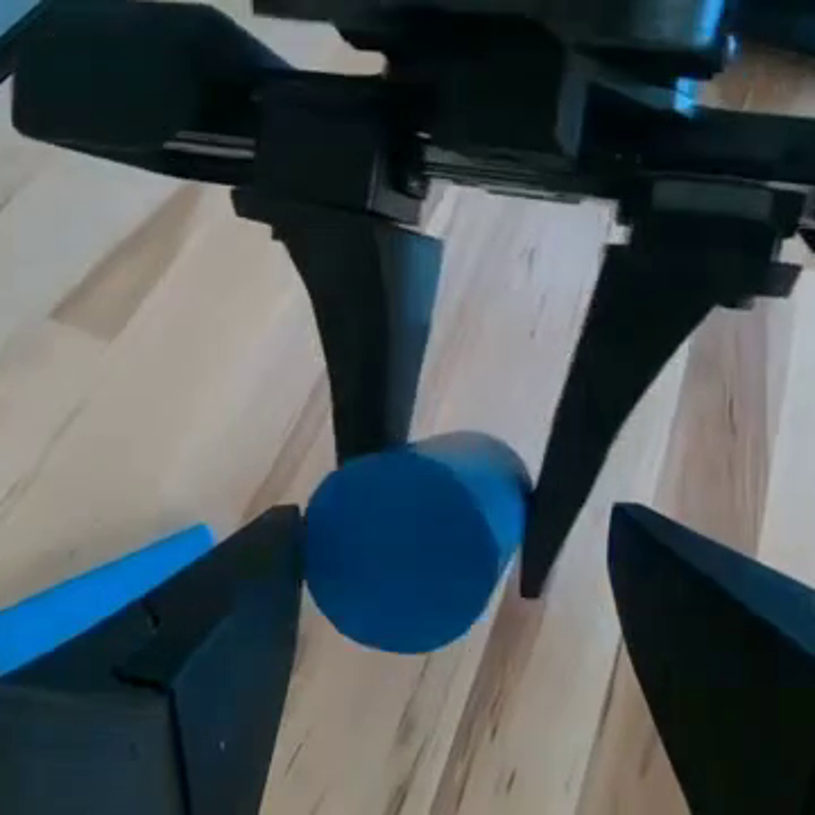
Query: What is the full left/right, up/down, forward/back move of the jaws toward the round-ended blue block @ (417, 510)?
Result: 0.7 centimetres left; 0.6 centimetres up; 0.4 centimetres back
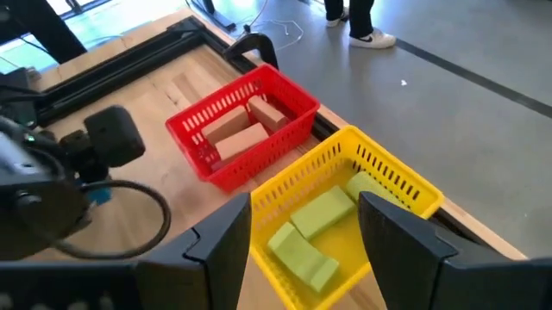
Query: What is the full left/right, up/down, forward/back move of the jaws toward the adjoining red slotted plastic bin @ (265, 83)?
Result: 3.2 centimetres left; 1.6 centimetres up; 29.5 centimetres forward
